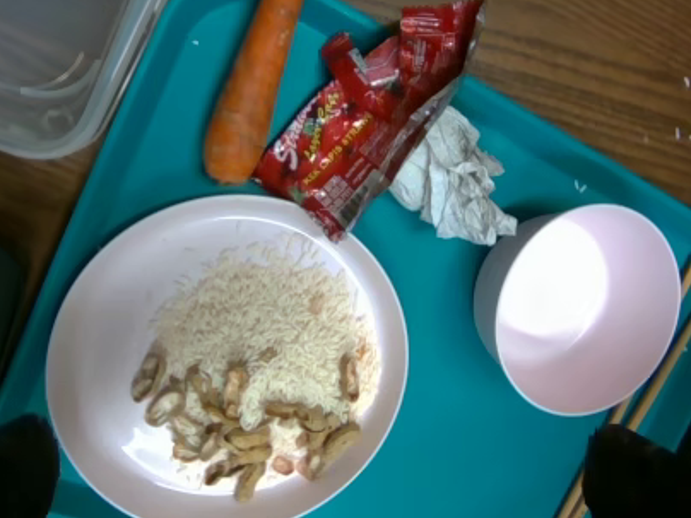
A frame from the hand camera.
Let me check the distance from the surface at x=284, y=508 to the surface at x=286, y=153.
20 centimetres
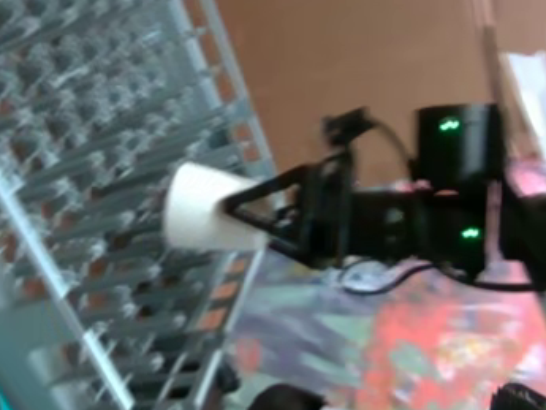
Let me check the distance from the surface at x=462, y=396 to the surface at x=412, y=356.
14 centimetres
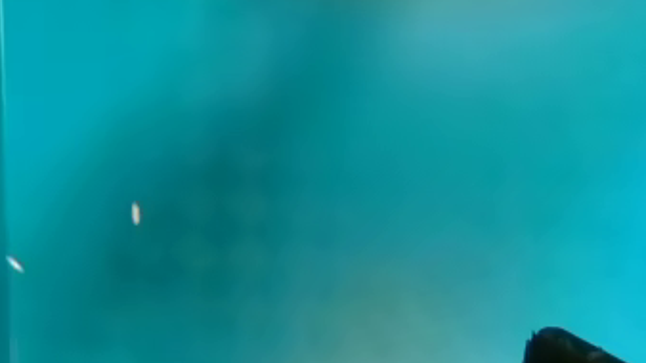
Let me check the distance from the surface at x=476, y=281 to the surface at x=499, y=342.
2 centimetres
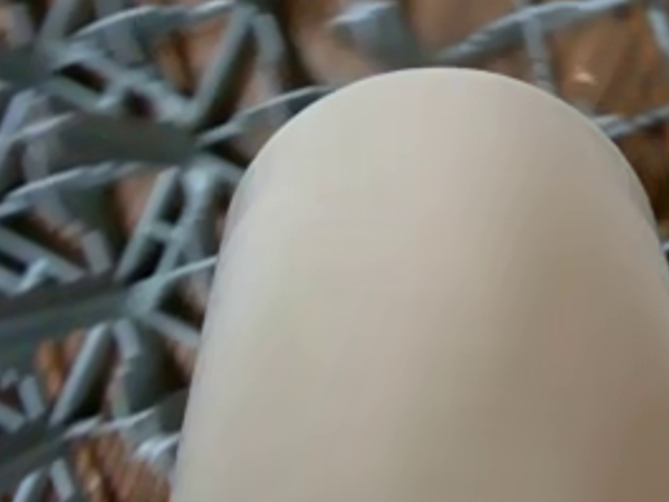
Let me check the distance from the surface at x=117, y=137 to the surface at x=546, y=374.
21 centimetres
